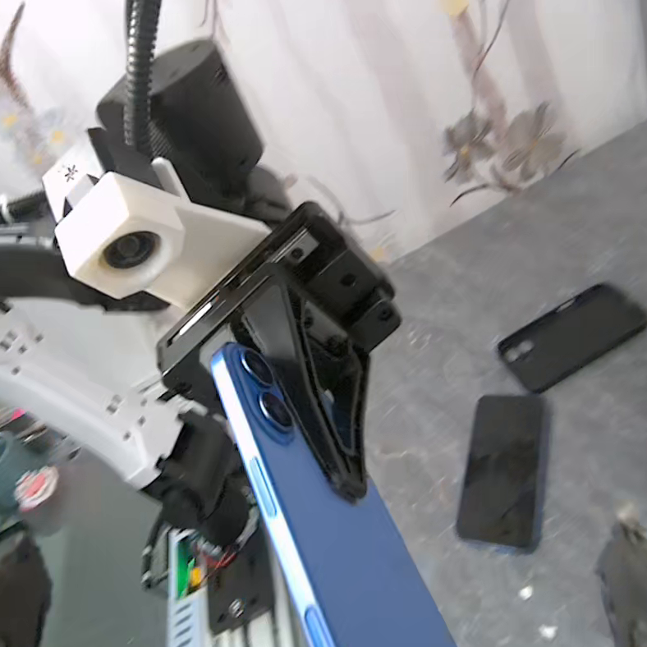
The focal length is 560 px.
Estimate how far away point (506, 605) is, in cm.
45.6
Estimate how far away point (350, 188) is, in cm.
83.0
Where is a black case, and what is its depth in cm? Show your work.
Position in the image: (572, 335)
Edge pixels: (510, 373), (632, 299)
Apparent size = √((632 - 510)² + (373 - 299)²) = 143 px
True size ≈ 15.1 cm
Depth = focal length × true size / apparent size = 560 × 15.1 / 143 = 59.1 cm
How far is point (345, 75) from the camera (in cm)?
75.1
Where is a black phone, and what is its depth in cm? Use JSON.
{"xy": [504, 467], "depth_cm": 53.3}
